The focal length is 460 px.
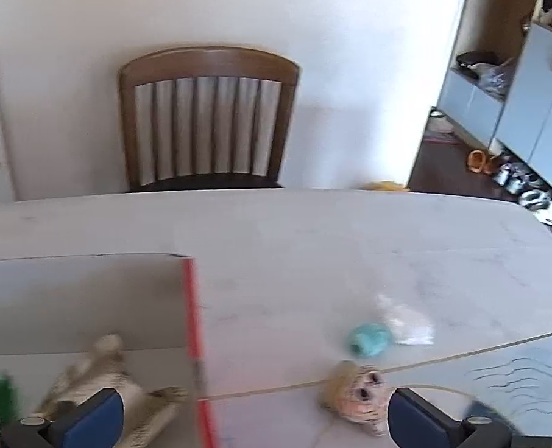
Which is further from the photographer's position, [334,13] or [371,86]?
[371,86]

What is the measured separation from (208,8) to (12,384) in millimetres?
1000

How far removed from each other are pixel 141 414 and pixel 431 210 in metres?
0.501

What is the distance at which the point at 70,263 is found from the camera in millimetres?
315

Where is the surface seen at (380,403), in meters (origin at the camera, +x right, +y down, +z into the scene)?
(0.086, 0.142, 0.341)

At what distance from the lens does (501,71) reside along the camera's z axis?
2.537 meters

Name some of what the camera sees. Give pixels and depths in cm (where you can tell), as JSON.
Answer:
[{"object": "red-and-white box", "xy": [195, 317], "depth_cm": 28.7}, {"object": "wooden chair", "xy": [206, 117], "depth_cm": 117.8}, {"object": "crumpled beige wrapper", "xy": [114, 367], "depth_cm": 32.0}, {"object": "small pink toy", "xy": [358, 392], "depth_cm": 33.9}, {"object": "clear bag", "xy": [404, 317]}]

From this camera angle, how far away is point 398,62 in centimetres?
129.8

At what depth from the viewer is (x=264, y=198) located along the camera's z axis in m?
0.603

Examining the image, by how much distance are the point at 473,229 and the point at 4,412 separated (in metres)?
0.622

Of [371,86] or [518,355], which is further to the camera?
[371,86]

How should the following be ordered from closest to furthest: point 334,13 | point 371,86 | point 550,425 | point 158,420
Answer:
point 158,420
point 550,425
point 334,13
point 371,86

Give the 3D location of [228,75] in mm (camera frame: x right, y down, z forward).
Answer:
(-116, -374, 1102)

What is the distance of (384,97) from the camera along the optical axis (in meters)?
1.366

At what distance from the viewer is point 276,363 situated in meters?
0.397

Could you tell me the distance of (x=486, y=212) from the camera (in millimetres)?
674

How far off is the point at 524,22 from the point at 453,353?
8.465ft

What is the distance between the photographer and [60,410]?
278mm
